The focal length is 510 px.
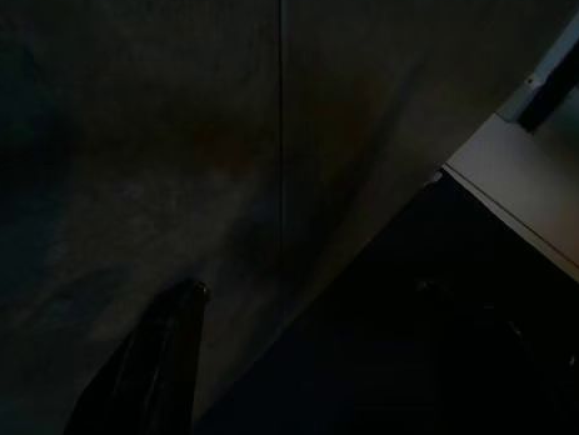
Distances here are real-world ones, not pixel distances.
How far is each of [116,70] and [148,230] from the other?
3.32 inches

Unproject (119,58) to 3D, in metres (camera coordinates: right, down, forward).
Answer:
(-0.046, -0.043, 0.136)

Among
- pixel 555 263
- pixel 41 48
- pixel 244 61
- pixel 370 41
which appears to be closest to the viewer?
pixel 41 48

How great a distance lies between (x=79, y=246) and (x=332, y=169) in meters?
0.22

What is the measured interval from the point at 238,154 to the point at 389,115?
18.0cm

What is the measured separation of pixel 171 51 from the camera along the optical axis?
0.15m

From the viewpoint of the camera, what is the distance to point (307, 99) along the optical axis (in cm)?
25.2

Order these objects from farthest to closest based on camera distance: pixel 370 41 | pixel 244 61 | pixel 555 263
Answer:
pixel 555 263 > pixel 370 41 > pixel 244 61

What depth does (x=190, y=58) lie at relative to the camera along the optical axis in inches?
6.39

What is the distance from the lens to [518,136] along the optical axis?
2.953 ft

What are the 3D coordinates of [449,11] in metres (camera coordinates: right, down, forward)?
(0.098, -0.126, 0.317)

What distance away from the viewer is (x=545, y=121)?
90.8cm

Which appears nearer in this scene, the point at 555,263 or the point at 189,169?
the point at 189,169

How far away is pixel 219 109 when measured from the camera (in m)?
0.20

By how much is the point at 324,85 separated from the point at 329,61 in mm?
15

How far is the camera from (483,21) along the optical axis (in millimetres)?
391

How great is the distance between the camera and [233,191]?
256 mm

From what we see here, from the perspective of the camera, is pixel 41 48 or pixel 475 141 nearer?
pixel 41 48

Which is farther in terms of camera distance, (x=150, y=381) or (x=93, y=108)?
(x=93, y=108)

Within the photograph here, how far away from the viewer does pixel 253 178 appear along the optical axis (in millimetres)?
266

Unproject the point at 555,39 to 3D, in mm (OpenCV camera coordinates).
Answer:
(391, -262, 762)

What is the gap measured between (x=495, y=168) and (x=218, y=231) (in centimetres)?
72.3
